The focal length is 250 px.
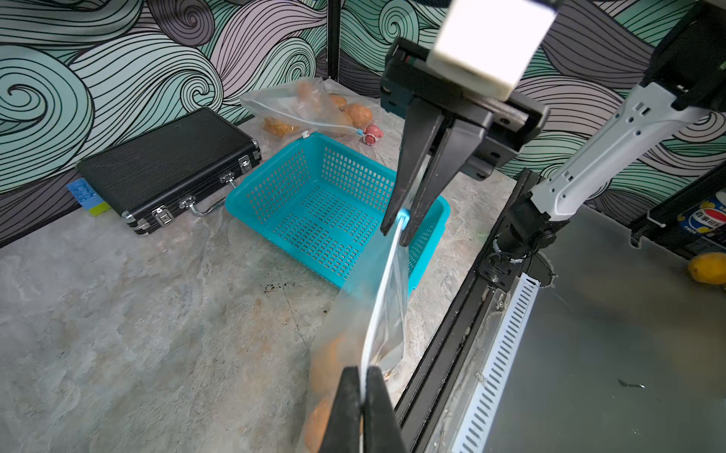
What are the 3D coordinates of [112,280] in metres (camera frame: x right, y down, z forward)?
(-0.435, 0.081, 0.449)

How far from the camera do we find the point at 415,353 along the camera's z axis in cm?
44.4

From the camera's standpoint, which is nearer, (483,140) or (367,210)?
(483,140)

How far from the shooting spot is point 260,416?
37.3 cm

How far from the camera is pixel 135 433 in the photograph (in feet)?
1.138

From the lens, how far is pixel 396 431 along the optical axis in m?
0.065

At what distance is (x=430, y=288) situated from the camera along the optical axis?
51.1cm

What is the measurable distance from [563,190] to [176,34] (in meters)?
0.803

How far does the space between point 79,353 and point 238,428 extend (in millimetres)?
270

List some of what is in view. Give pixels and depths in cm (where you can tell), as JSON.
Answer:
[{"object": "white zip strip", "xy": [377, 304]}, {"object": "blue slider", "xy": [404, 214], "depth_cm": 16.5}]

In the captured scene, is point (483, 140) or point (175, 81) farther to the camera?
point (175, 81)

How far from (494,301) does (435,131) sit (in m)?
0.464

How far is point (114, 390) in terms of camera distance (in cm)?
36.8

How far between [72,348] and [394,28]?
957 millimetres

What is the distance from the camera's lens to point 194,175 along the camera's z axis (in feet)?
1.697

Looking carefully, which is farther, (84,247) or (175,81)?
(175,81)

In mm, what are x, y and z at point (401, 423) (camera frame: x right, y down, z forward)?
(68, 281, 396)

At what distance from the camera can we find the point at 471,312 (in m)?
0.494
